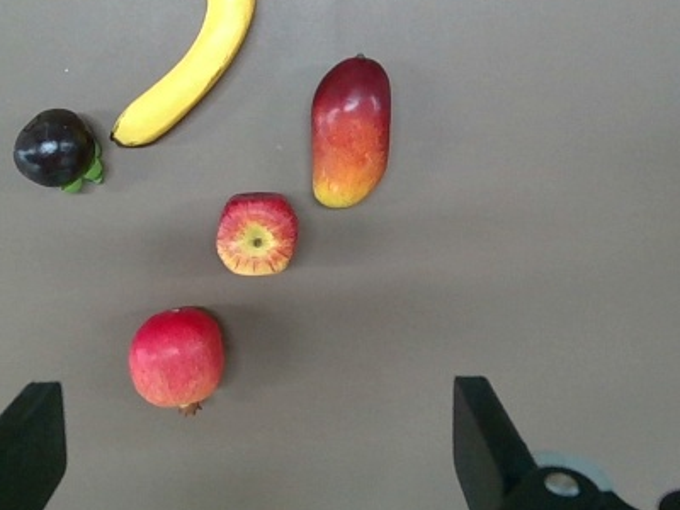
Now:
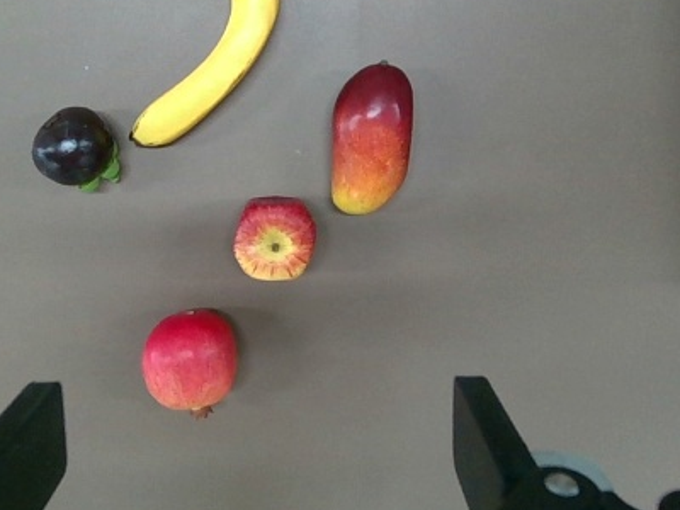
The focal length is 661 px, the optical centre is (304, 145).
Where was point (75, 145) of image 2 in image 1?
[56, 146]
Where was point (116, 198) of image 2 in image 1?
[99, 198]
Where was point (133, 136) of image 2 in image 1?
[114, 137]
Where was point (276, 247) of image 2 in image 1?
[257, 242]
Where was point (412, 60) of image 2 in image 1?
[389, 52]
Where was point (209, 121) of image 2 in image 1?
[190, 119]
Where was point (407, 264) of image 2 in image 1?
[390, 257]
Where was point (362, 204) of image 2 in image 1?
[343, 198]
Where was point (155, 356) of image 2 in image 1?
[141, 354]
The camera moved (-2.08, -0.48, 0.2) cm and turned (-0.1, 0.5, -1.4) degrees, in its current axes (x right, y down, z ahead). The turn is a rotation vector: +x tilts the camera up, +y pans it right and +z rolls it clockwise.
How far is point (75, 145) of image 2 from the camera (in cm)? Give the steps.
In image 1: (56, 146)
Lens distortion: small
Without the rotation = (56, 146) rotated by (0.1, -0.5, 1.4) degrees = (49, 139)
Shift in x = 49 − 75 = -26 px
Pixels from centre = 49 − 304 = -255 px
Depth = (focal length × move right − pixels from centre × move ahead) / shift = (661 × (-2.08) − (-255) × 0.2) / (-26) = (-1374.88 − (-51)) / (-26) = -1323.88 / (-26) = 50.9 cm
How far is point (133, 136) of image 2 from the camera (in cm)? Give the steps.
In image 1: (114, 137)
Lens distortion: small
Without the rotation = (114, 137) rotated by (0.1, -0.5, 1.4) degrees = (108, 131)
Shift in x = 108 − 133 = -25 px
Pixels from centre = 108 − 304 = -196 px
Depth = (focal length × move right − pixels from centre × move ahead) / shift = (661 × (-2.08) − (-196) × 0.2) / (-25) = (-1374.88 − (-39.2)) / (-25) = -1335.68 / (-25) = 53.4 cm
